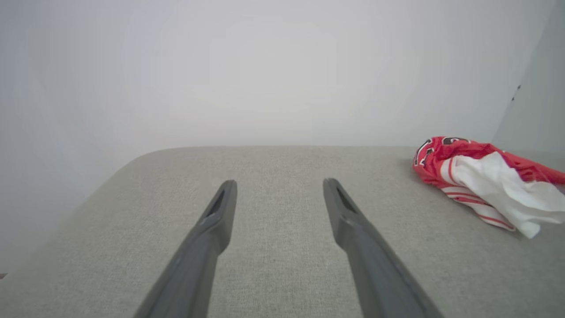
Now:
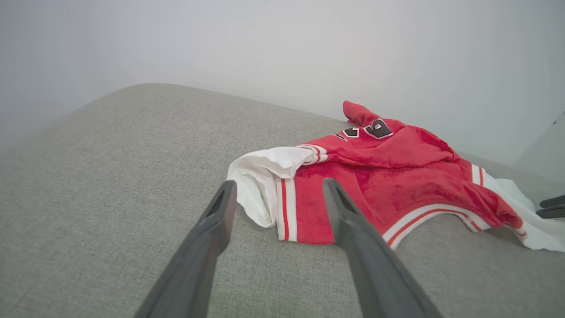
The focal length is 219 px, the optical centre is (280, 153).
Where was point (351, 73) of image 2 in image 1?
[326, 103]
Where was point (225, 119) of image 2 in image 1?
[231, 171]
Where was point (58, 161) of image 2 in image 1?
[100, 244]
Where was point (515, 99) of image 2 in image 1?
[471, 90]
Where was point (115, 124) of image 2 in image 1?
[137, 199]
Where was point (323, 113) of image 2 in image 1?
[311, 141]
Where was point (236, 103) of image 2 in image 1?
[235, 153]
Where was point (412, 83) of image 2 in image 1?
[380, 99]
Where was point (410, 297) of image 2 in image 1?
on the gripper
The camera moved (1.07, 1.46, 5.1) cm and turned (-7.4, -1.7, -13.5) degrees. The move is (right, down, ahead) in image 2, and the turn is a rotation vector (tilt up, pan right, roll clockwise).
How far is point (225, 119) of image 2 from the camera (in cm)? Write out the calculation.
Match in image 1: (231, 171)
Lens distortion: small
Without the rotation = (231, 171) rotated by (7.4, 1.7, 13.5) degrees = (238, 132)
Disparity in x = 238 - 225 = 13 px
Pixels from centre = 238 - 280 = -42 px
Depth = (focal length · move right - pixels from centre · move ahead) / disparity = (219 · 1.07 - (-42) · 5.1) / 13 = (234.33 - (-214.2)) / 13 = 448.53 / 13 = 34.5 cm
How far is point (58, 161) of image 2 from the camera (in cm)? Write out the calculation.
Match in image 1: (100, 244)
Lens distortion: too large to triangulate
Estimated depth ≈ 23.2 cm
